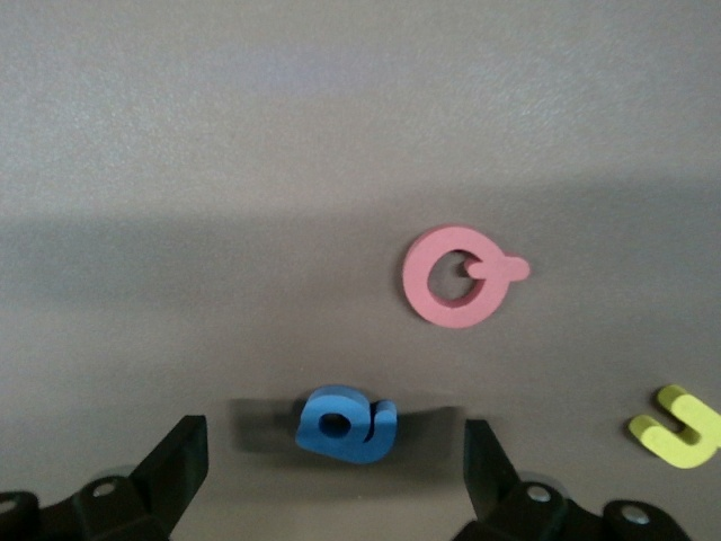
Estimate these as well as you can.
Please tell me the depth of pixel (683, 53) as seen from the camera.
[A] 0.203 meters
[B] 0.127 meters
B
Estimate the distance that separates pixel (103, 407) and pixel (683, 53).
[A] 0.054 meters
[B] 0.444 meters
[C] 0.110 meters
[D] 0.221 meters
D
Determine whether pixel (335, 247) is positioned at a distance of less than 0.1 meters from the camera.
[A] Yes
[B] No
B
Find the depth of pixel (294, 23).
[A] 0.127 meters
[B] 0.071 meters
A
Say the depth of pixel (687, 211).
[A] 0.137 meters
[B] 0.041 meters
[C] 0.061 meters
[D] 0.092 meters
A
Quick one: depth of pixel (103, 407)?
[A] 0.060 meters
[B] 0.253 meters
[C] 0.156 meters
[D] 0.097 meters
C
